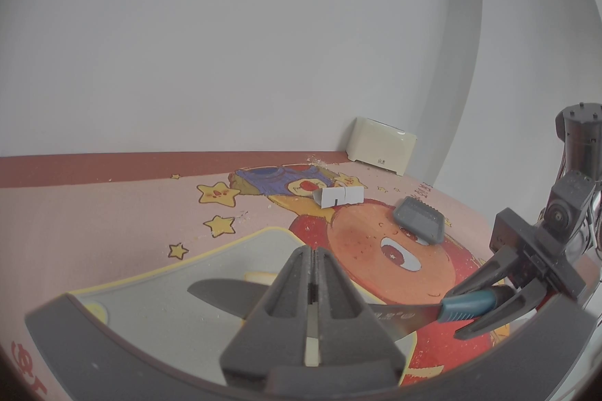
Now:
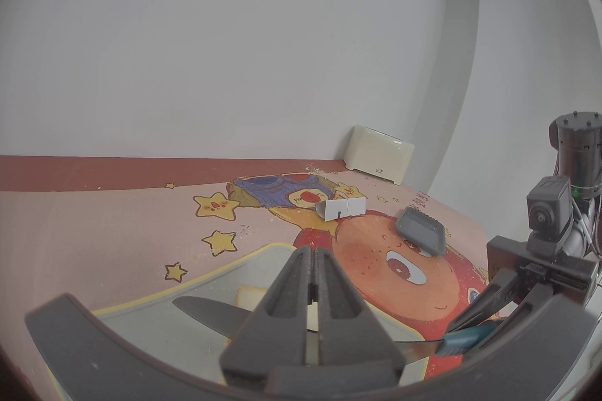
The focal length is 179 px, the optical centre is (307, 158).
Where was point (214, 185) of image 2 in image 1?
[217, 175]
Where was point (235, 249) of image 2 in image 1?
[233, 231]
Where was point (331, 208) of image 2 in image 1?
[327, 195]
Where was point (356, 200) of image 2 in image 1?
[354, 188]
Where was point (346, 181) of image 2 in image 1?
[347, 172]
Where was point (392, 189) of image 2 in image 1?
[394, 180]
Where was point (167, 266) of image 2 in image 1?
[170, 246]
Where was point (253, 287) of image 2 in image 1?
[248, 265]
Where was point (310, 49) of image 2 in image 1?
[308, 42]
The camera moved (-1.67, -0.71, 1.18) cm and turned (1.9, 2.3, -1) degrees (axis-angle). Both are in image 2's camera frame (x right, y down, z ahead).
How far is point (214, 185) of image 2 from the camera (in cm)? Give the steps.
Same point in image 1: (217, 175)
Lens distortion: too large to triangulate
Depth ≈ 26.2 cm
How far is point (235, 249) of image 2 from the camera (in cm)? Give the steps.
Same point in image 1: (233, 231)
Lens distortion: too large to triangulate
Depth ≈ 16.6 cm
